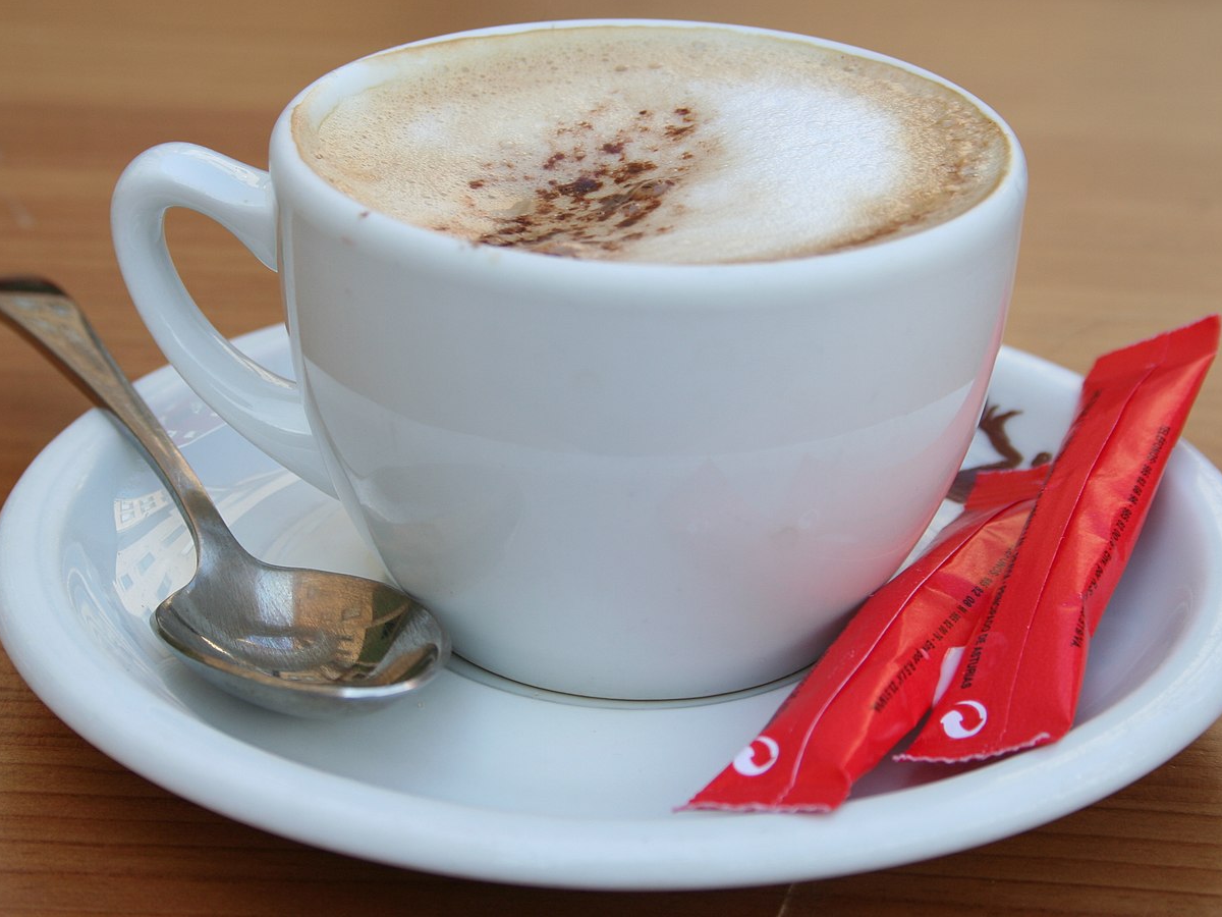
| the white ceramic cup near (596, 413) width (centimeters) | 9.6 |
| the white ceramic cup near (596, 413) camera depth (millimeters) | 245 |
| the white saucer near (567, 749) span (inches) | 5.7 |
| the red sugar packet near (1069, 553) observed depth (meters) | 0.279 |
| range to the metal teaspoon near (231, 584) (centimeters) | 28.5 |
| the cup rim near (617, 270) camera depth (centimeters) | 23.7 |
